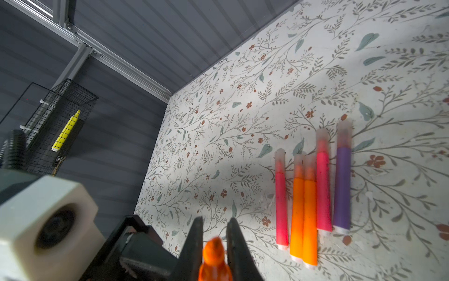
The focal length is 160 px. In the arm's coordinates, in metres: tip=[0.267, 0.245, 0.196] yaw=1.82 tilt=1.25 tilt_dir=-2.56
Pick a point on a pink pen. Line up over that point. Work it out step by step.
Pink pen: at (323, 193)
Spot straight below the gripper: (214, 227)
Error right in the picture ≈ 0.033 m
Error up in the picture ≈ 0.049 m
Picture right, in the arm's axes = (cos(yaw), sin(yaw)) = (cos(1.82), sin(1.82)) = (-0.247, 0.969)
Picture up, in the arm's axes = (-sin(yaw), cos(yaw)) = (-0.969, -0.247)
Move = error right × picture right + error up × picture up = 0.033 × (-0.247, 0.969) + 0.049 × (-0.969, -0.247) = (-0.056, 0.020) m
Target = tip + move = (0.267, 0.245) + (-0.056, 0.020) = (0.211, 0.265) m
Distance to move = √((-0.056)² + 0.020²) = 0.059 m
Already lined up (within 0.02 m)? 0.059 ≥ 0.02, so no
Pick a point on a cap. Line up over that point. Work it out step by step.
Cap: at (279, 154)
Spot straight below the gripper: (214, 227)
Error right in the picture ≈ -0.009 m, ignoring height (the point only appears right of the landing spot because of the viewpoint)
Error up in the picture ≈ 0.124 m
Picture right, in the arm's axes = (cos(yaw), sin(yaw)) = (cos(1.82), sin(1.82)) = (-0.247, 0.969)
Picture up, in the arm's axes = (-sin(yaw), cos(yaw)) = (-0.969, -0.247)
Move = error right × picture right + error up × picture up = -0.009 × (-0.247, 0.969) + 0.124 × (-0.969, -0.247) = (-0.118, -0.039) m
Target = tip + move = (0.267, 0.245) + (-0.118, -0.039) = (0.149, 0.206) m
Distance to move = √((-0.118)² + (-0.039)²) = 0.124 m
Already lined up (within 0.02 m)? 0.124 ≥ 0.02, so no
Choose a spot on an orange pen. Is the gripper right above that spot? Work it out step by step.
Orange pen: at (311, 232)
Spot straight below the gripper: (214, 227)
Error right in the picture ≈ 0.004 m
Error up in the picture ≈ 0.011 m, ignoring height (the point only appears below the landing spot because of the viewpoint)
Picture right, in the arm's axes = (cos(yaw), sin(yaw)) = (cos(1.82), sin(1.82)) = (-0.247, 0.969)
Picture up, in the arm's axes = (-sin(yaw), cos(yaw)) = (-0.969, -0.247)
Move = error right × picture right + error up × picture up = 0.004 × (-0.247, 0.969) + 0.011 × (-0.969, -0.247) = (-0.012, 0.001) m
Target = tip + move = (0.267, 0.245) + (-0.012, 0.001) = (0.255, 0.246) m
Distance to move = √((-0.012)² + 0.001²) = 0.012 m
Lined up (within 0.02 m)? 0.012 < 0.02, so yes
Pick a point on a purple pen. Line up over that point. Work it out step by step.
Purple pen: at (342, 198)
Spot straight below the gripper: (214, 227)
Error right in the picture ≈ 0.050 m
Error up in the picture ≈ 0.040 m
Picture right, in the arm's axes = (cos(yaw), sin(yaw)) = (cos(1.82), sin(1.82)) = (-0.247, 0.969)
Picture up, in the arm's axes = (-sin(yaw), cos(yaw)) = (-0.969, -0.247)
Move = error right × picture right + error up × picture up = 0.050 × (-0.247, 0.969) + 0.040 × (-0.969, -0.247) = (-0.051, 0.039) m
Target = tip + move = (0.267, 0.245) + (-0.051, 0.039) = (0.216, 0.284) m
Distance to move = √((-0.051)² + 0.039²) = 0.064 m
Already lined up (within 0.02 m)? 0.064 ≥ 0.02, so no
